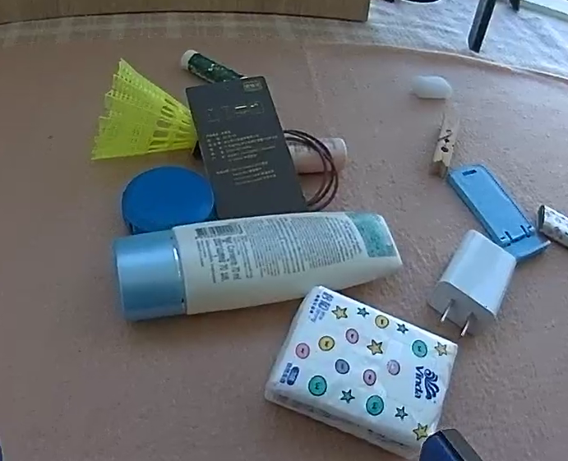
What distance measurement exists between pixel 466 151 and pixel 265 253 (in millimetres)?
198

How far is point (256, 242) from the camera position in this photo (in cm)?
23.6

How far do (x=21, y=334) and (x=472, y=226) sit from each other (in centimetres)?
26.6

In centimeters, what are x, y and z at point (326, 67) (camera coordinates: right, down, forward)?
(3.6, -12.9, 38.9)

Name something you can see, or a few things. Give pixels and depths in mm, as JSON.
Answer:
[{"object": "blue phone stand", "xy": [496, 210], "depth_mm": 311}, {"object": "lotion tube", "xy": [251, 264], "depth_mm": 229}, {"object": "tissue pack", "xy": [362, 371], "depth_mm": 202}, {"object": "white charger plug", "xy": [471, 284], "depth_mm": 247}, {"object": "yellow shuttlecock", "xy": [140, 117], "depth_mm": 266}, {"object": "blue round tin", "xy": [168, 200], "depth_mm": 264}]

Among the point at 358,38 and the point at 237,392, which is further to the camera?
the point at 358,38

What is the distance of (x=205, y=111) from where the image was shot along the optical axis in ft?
0.943

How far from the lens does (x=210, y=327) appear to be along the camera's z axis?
0.772ft

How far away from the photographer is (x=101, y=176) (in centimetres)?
28.5

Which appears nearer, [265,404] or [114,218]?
[265,404]

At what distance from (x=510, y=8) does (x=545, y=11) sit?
0.240ft

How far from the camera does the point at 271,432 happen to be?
20.8 cm

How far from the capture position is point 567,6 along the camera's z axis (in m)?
0.605

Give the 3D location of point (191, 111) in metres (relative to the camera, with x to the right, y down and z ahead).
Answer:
(-0.052, -0.070, 0.285)

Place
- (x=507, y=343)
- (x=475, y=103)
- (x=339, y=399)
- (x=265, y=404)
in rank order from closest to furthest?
(x=339, y=399) < (x=265, y=404) < (x=507, y=343) < (x=475, y=103)

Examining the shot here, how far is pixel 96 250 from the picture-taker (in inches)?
9.94

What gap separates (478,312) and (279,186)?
12.8 cm

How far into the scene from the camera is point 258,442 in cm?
20.4
